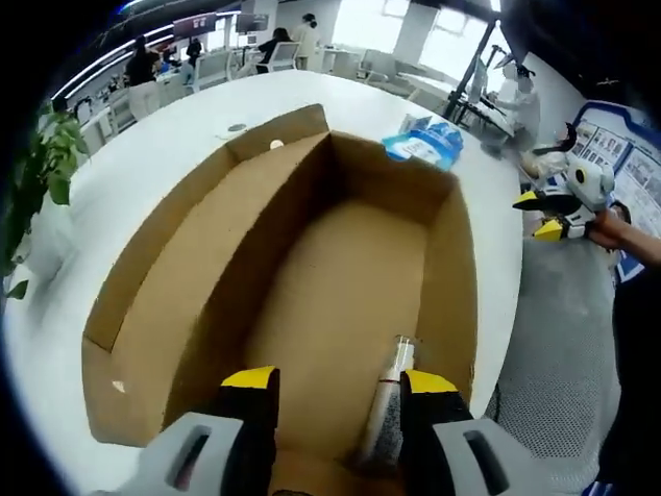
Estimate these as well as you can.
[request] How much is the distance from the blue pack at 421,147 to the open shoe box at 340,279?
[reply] 300mm.
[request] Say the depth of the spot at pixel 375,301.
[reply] 204mm.
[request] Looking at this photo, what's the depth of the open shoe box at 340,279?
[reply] 213mm.
